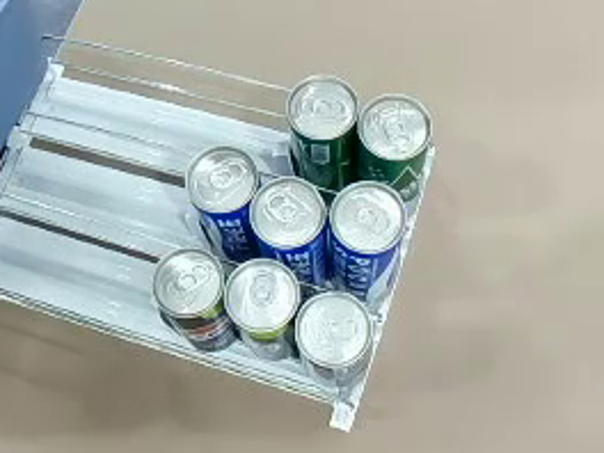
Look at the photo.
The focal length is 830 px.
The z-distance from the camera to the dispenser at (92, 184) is 0.719 meters.
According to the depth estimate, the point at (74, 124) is 0.741 meters from the camera.
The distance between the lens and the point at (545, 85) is 0.738 meters.
